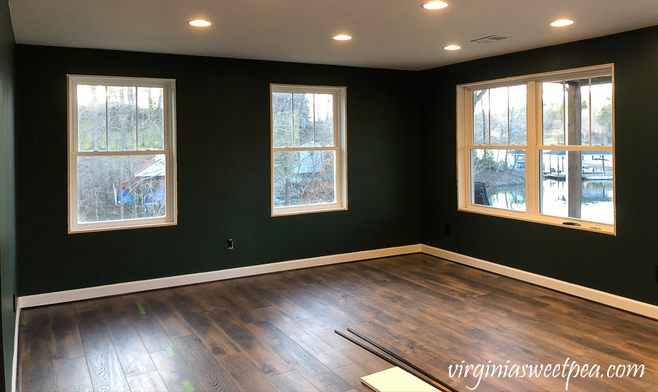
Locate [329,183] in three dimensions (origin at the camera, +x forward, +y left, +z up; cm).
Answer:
(630, -1, 15)

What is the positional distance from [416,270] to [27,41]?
4.36m

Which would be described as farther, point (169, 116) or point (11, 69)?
point (169, 116)

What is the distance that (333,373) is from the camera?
3.23 metres

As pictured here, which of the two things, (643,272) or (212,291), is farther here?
(212,291)

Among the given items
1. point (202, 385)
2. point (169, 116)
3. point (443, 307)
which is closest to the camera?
point (202, 385)

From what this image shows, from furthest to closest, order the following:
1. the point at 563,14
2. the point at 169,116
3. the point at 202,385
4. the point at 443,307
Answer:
the point at 169,116
the point at 443,307
the point at 563,14
the point at 202,385

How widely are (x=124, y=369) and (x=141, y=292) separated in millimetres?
1864

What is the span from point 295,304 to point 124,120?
2.46 m

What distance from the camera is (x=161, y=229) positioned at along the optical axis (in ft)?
17.2

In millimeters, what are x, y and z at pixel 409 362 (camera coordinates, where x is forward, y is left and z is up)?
(3373, -516, -1064)

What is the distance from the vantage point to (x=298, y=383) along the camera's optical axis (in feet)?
10.2

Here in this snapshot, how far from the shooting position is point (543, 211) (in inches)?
207

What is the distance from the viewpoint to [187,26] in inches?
159

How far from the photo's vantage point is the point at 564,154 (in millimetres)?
5012

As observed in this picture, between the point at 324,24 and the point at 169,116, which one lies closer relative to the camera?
the point at 324,24

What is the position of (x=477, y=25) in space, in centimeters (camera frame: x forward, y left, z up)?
(406, -114, 131)

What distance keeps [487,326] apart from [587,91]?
237 centimetres

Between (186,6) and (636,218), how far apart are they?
12.7 ft

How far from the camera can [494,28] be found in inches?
164

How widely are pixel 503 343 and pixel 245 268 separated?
115 inches

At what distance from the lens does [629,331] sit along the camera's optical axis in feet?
12.7

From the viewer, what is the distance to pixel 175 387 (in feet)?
10.1
